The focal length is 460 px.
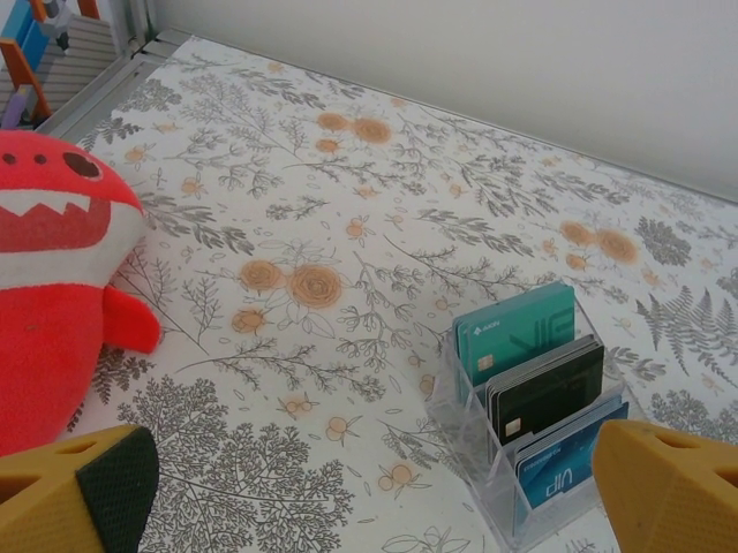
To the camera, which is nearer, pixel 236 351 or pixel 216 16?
pixel 236 351

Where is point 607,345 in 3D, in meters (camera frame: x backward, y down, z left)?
(-0.358, 0.054, -0.193)

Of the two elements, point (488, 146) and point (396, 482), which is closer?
point (396, 482)

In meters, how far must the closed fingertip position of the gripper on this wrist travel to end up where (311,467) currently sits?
0.190

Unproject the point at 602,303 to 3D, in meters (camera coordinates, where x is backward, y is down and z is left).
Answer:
(-0.383, 0.023, -0.203)

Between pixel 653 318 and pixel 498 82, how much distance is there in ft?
1.029

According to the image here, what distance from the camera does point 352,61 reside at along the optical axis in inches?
21.61

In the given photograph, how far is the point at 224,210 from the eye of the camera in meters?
0.364

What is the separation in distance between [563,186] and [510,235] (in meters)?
0.111

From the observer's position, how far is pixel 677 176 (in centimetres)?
56.4

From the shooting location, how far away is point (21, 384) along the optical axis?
21.5 cm

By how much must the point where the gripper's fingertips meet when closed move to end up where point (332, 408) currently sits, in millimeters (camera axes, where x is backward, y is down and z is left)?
(-194, 48, 22)

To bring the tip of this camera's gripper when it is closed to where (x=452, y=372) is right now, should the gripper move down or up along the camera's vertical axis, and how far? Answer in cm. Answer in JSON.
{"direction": "down", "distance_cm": 2.1}

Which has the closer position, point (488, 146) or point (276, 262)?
point (276, 262)

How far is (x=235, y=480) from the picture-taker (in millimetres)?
252

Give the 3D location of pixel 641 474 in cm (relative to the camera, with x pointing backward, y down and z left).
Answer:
(-7.8, 3.4, -4.8)

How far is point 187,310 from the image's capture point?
0.307m

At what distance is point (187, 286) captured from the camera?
0.317 meters

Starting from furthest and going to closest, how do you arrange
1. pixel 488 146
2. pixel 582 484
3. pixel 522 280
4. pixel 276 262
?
pixel 488 146, pixel 522 280, pixel 276 262, pixel 582 484

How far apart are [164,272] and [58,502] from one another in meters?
0.274

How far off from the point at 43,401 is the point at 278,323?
13.9 cm

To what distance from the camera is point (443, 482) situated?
27.3 cm

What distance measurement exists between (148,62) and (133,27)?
80mm

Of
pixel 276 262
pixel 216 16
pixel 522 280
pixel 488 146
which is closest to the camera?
pixel 276 262

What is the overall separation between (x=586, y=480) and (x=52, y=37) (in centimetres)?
57.6

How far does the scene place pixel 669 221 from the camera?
469 mm

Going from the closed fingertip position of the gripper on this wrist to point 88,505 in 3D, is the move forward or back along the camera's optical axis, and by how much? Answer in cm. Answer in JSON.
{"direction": "back", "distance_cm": 2.0}
